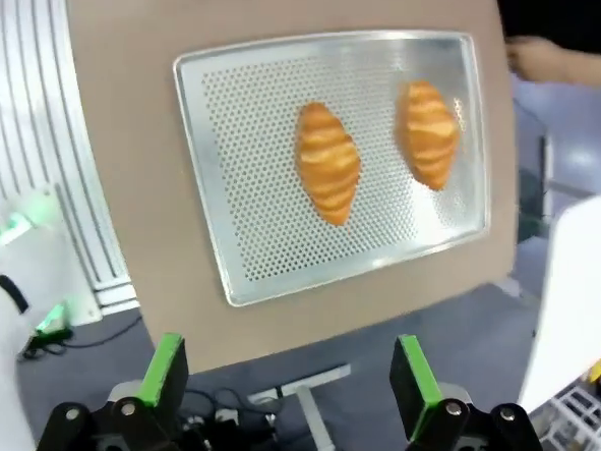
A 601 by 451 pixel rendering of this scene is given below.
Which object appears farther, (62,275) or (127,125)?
(62,275)

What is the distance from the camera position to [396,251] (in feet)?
1.647

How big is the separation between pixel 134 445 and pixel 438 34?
1.722 feet

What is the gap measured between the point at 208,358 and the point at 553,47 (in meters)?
0.722

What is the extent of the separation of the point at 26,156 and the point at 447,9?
662 mm

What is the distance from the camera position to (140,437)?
0.073 m

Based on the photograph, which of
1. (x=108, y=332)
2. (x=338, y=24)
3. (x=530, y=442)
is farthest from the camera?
(x=108, y=332)

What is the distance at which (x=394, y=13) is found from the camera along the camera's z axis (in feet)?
1.358

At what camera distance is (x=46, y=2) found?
1.289 ft

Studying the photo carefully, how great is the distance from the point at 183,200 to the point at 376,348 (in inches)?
59.06

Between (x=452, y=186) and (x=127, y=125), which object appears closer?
(x=127, y=125)

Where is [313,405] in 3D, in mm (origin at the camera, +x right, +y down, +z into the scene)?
(61, 783, 1473)

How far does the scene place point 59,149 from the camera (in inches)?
18.32

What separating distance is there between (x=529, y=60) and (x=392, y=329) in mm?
1417

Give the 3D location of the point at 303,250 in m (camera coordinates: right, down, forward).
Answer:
(0.004, 0.032, 0.465)

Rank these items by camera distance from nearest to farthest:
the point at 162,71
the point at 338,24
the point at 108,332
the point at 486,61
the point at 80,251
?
the point at 162,71
the point at 338,24
the point at 486,61
the point at 80,251
the point at 108,332

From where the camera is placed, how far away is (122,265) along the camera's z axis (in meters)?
0.539

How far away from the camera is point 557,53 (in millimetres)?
443

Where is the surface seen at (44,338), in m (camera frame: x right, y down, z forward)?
(-0.396, 0.173, 0.453)

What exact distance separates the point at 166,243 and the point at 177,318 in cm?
10.2

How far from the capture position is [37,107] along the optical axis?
1.435 feet

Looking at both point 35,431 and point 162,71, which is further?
point 35,431

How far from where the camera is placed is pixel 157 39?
13.88 inches
